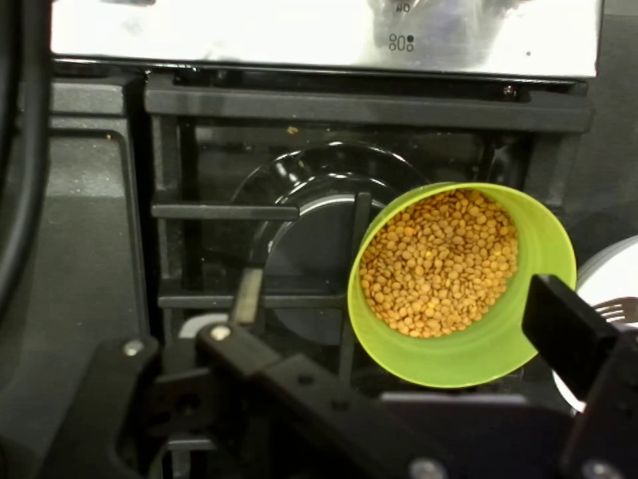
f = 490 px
How far off is the spot at pixel <561, 251> from whoever took this picture in cm? -> 25.5cm
I want the one farther from the camera, the stove grate at <362, 110> or the spot at pixel <597, 262>. -> The spot at pixel <597, 262>
Please tell me the depth of the spot at pixel <61, 88> as seen from the camera. Use cm. -> 24.4cm
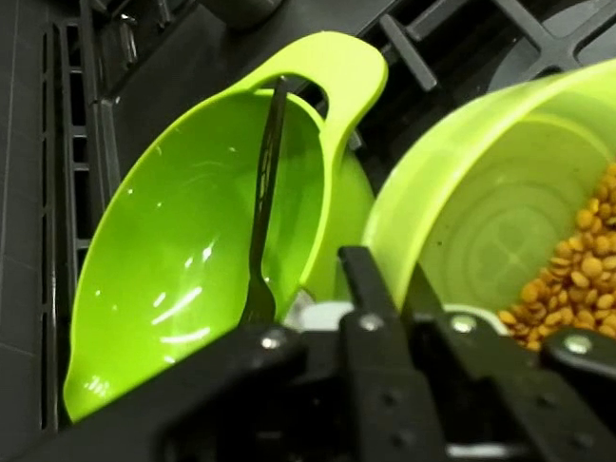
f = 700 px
How far off is the dark utensil at <267, 197> from whoever took this picture in cm? -> 36.3cm
I want the one farther from the camera, the spot at pixel <42, 64> or the spot at pixel <22, 377>. -> The spot at pixel <42, 64>
Please tell me the depth of the spot at pixel <76, 213> as seen from the camera. Use cm. -> 64.6cm
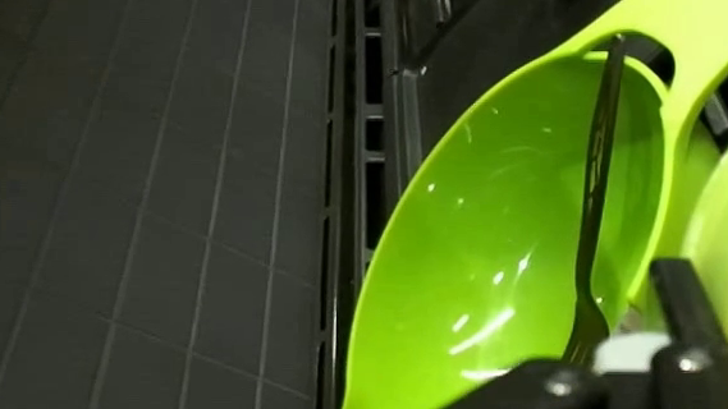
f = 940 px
How far off is the spot at pixel <516, 26> from whoever took this picture in cm? -> 65.6cm
I want the one farther from the camera, the spot at pixel <115, 88> or the spot at pixel <458, 162>. -> The spot at pixel <115, 88>
Please tell me the depth of the spot at pixel <665, 299> as seen from the camera. Use cm. -> 14.7cm
